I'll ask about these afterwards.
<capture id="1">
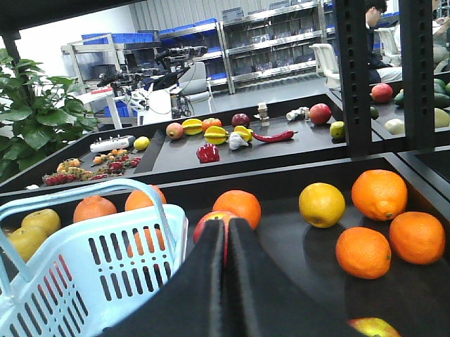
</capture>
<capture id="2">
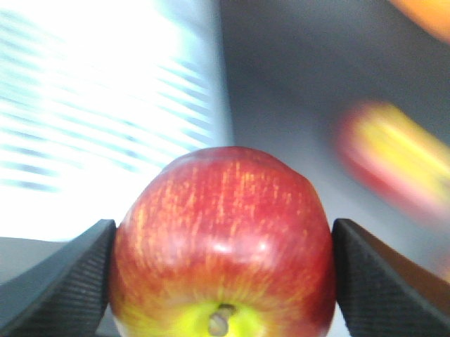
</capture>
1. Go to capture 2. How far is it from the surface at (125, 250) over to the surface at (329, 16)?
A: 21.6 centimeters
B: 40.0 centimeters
B
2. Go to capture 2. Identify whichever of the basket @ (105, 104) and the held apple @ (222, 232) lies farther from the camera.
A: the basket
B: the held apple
A
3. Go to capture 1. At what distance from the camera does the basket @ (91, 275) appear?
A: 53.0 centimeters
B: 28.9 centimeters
A
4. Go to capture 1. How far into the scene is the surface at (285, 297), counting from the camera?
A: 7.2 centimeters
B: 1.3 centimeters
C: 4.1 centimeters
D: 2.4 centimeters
A
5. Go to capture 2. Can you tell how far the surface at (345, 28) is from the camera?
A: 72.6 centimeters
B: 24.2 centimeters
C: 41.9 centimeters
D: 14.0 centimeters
C
